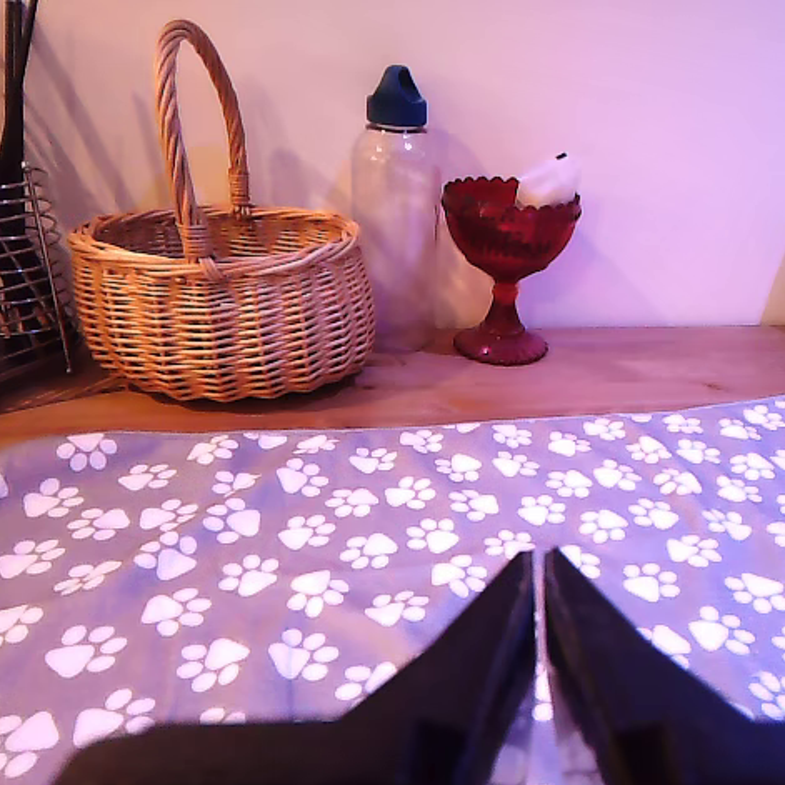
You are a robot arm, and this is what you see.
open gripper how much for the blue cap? approx. 1.5 in
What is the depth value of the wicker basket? approx. 18.0 in
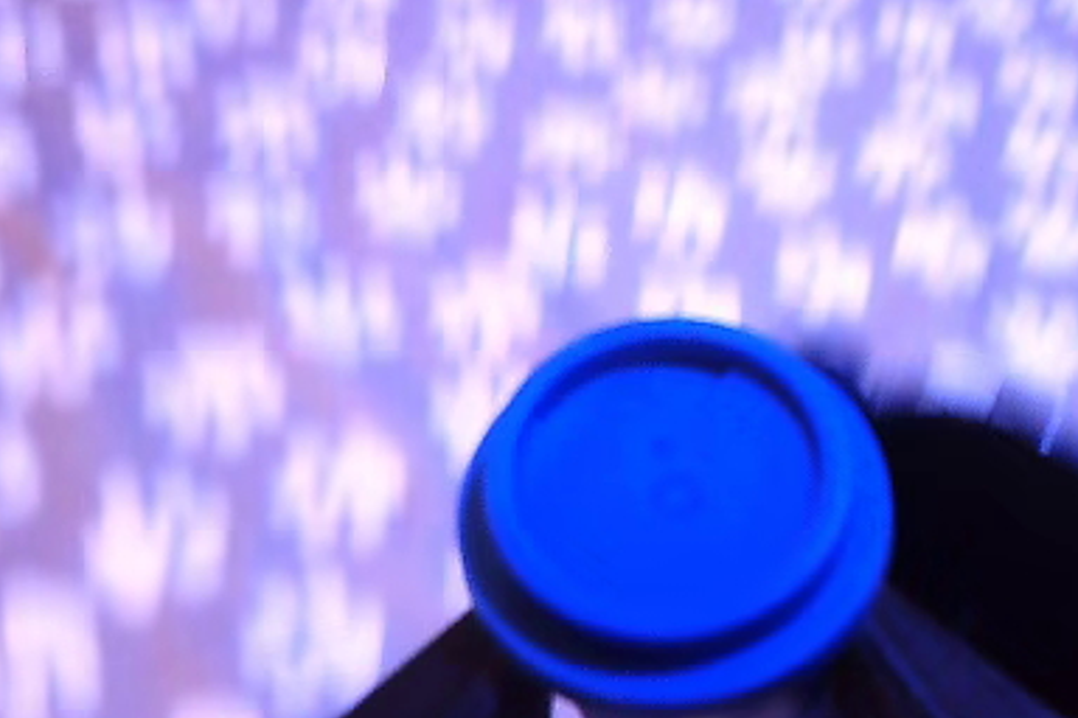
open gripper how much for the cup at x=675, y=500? approx. 1.3 in
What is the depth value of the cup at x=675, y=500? approx. 3.9 in
